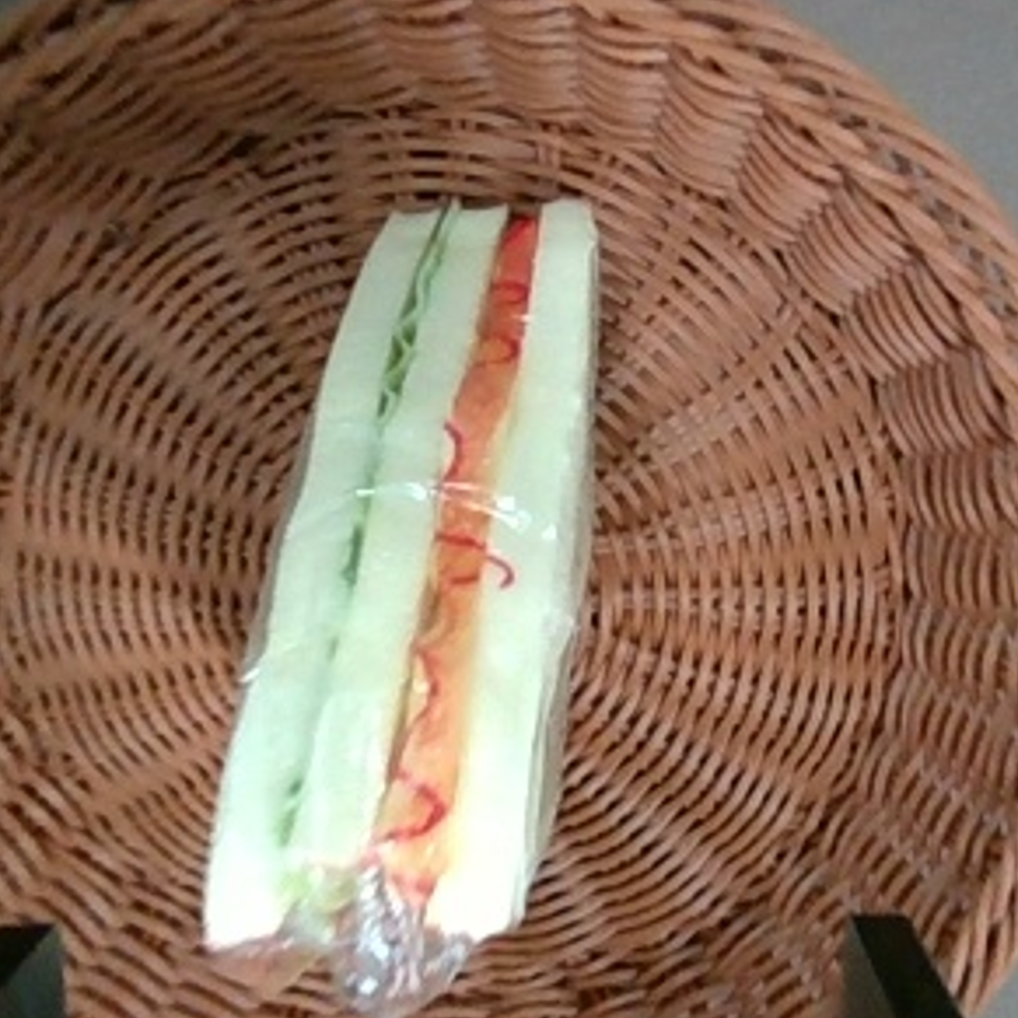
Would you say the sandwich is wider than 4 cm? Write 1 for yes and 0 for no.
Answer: 1
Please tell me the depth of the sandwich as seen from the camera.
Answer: 22.9 cm
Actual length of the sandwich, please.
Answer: 15.2 cm
